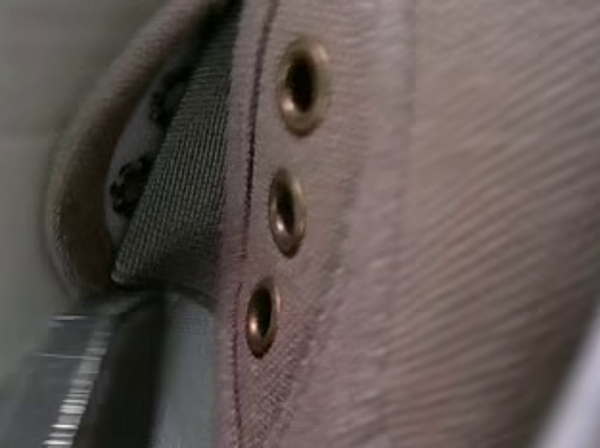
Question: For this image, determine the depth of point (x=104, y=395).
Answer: ~6.6 centimetres.

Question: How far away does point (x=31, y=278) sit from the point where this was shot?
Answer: ~9.4 centimetres.

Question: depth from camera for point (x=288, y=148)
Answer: ~7.0 centimetres.

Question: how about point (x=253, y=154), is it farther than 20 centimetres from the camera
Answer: No.

